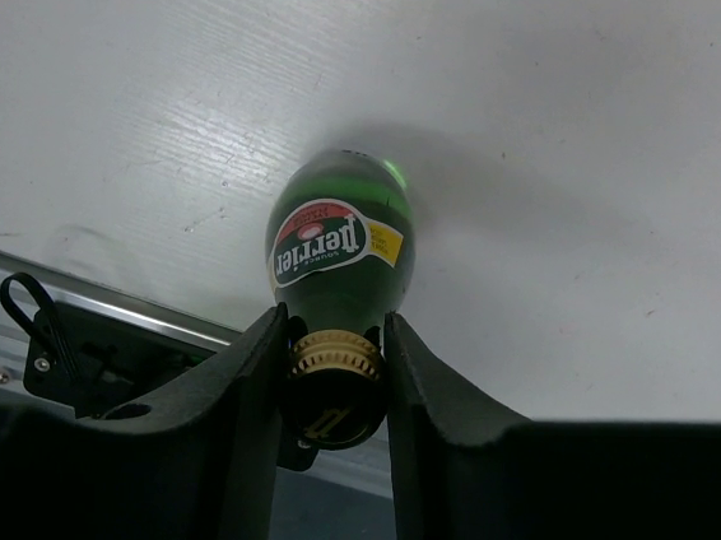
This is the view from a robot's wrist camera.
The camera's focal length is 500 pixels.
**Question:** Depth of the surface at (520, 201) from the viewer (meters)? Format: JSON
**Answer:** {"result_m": 0.294}

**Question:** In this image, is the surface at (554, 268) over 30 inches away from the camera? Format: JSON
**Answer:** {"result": false}

